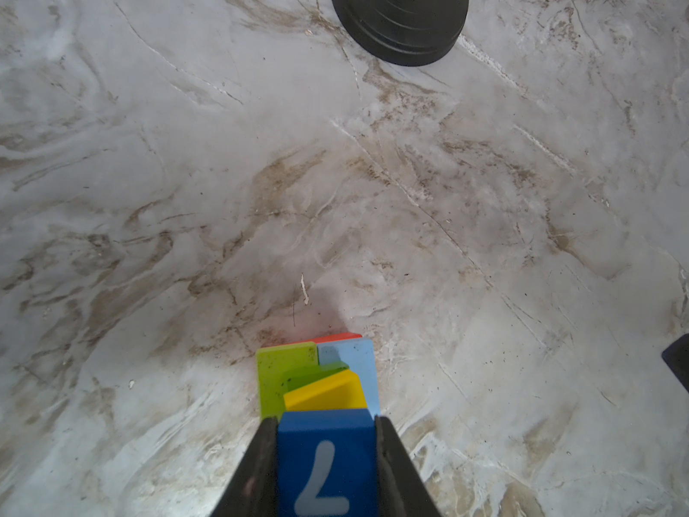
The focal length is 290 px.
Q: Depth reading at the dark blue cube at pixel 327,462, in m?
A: 0.082 meters.
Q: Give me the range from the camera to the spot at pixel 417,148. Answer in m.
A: 0.232 meters.
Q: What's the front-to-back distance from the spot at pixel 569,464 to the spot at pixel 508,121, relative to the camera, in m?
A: 0.043 meters.
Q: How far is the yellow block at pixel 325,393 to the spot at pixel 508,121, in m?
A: 0.260 meters.
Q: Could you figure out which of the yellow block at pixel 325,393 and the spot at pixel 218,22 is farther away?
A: The spot at pixel 218,22.
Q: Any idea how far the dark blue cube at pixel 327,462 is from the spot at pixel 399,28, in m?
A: 0.265 meters.
